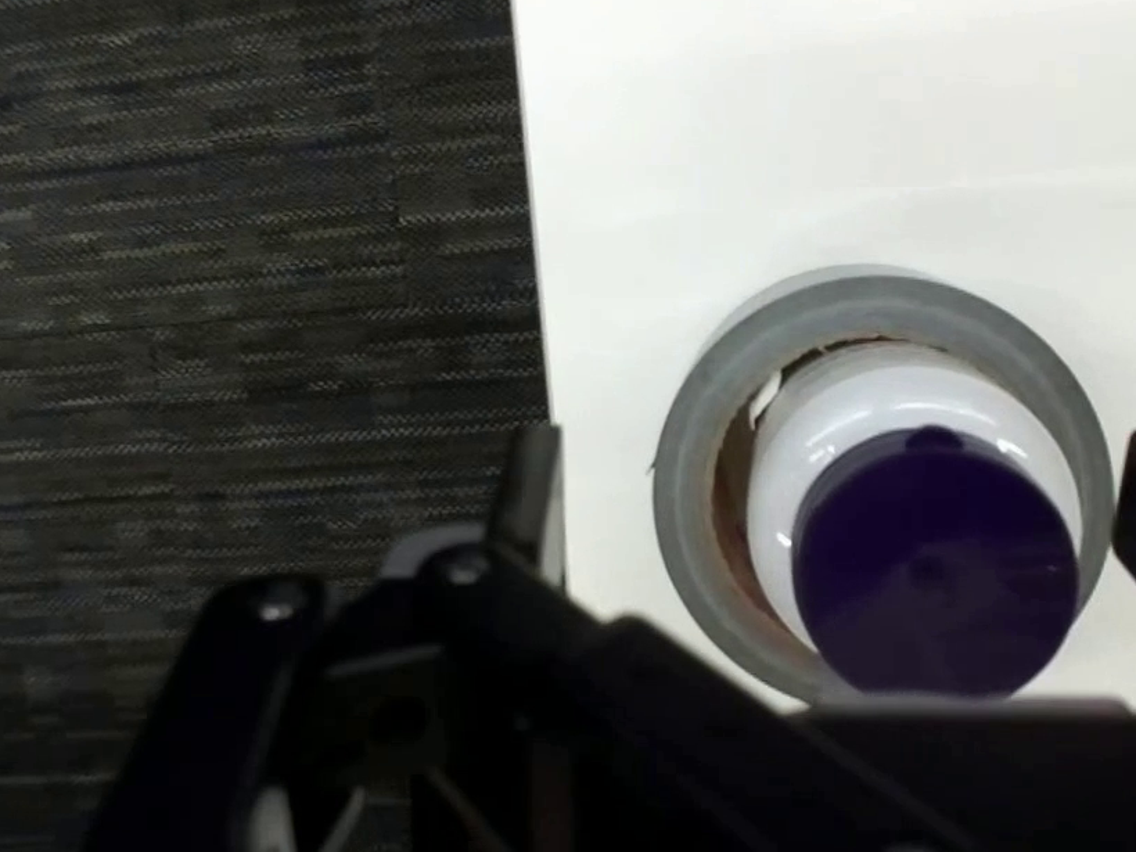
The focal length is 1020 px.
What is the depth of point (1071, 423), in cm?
22.4
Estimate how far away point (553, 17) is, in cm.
27.6
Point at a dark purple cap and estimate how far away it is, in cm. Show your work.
Position in the image: (937, 552)
Opposite edges: (794, 561), (1075, 561)
Span in the image = 1075 - 794 = 281 px
Real span ≈ 4.5 cm
Distance = focal length · real span / span in the image = 1020 · 4.5 / 281 = 16.3 cm
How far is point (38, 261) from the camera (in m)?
1.102
